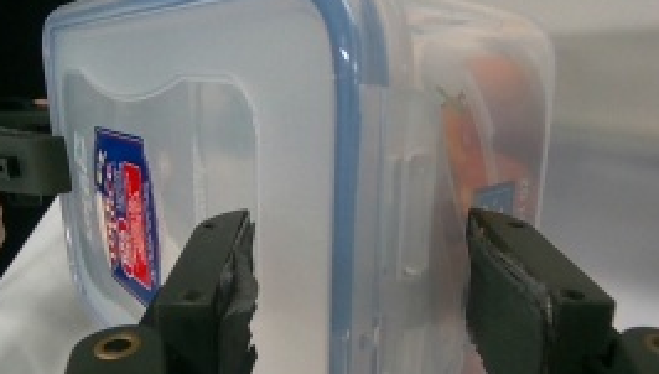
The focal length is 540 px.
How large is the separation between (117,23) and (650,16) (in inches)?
7.37

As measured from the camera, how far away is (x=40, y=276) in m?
0.425

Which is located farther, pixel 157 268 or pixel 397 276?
pixel 157 268

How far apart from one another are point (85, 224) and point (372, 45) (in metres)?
0.201

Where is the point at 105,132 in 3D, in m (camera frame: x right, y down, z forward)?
(-0.087, -0.021, 0.208)

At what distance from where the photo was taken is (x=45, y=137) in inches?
8.38

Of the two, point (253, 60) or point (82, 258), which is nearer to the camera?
point (253, 60)

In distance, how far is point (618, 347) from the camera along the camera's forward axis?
6.8cm

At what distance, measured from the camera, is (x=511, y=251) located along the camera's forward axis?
8.6cm

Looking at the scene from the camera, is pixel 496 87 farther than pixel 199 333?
Yes

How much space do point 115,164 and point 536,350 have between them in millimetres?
176

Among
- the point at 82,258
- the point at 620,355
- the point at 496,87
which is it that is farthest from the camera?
the point at 82,258

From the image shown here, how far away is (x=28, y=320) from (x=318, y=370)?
384 millimetres

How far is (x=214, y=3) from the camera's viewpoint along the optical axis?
0.123m

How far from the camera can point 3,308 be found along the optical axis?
1.439ft

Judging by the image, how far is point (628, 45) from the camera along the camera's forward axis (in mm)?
197

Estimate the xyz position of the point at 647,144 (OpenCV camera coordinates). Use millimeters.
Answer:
(105, -14, 181)

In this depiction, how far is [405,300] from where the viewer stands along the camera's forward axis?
0.094m

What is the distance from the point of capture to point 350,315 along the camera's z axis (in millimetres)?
89

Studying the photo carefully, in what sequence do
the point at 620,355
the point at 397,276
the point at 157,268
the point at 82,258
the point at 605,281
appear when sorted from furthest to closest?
the point at 82,258 → the point at 157,268 → the point at 605,281 → the point at 397,276 → the point at 620,355

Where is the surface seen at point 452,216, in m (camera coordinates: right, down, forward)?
(0.023, 0.006, 0.104)

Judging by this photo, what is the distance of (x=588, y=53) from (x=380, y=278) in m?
0.160
